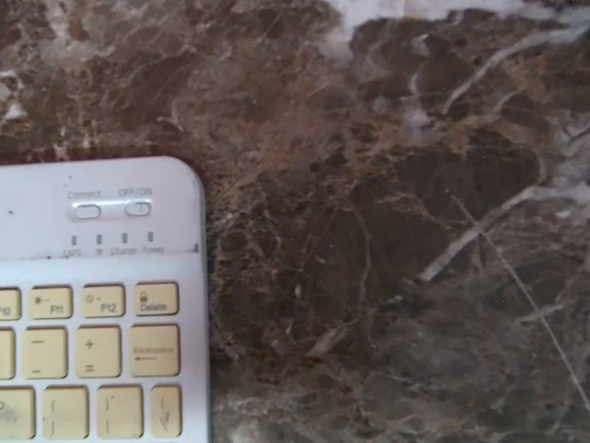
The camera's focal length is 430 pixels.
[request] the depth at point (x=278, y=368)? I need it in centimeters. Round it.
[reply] 13 cm.
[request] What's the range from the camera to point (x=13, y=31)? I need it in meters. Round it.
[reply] 0.14 m.
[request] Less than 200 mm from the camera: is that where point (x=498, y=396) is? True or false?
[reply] True.
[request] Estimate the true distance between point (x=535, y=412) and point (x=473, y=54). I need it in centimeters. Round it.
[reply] 10 cm.
